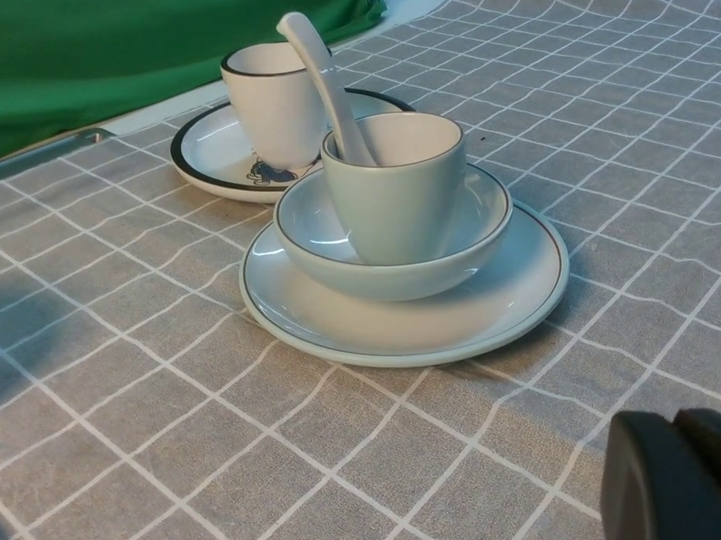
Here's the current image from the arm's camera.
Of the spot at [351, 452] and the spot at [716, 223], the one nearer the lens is the spot at [351, 452].
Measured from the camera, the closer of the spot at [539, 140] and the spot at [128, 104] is the spot at [539, 140].
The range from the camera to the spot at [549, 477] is two hundred eighty-eight millimetres.
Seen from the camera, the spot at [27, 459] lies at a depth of three hundred twenty millimetres.
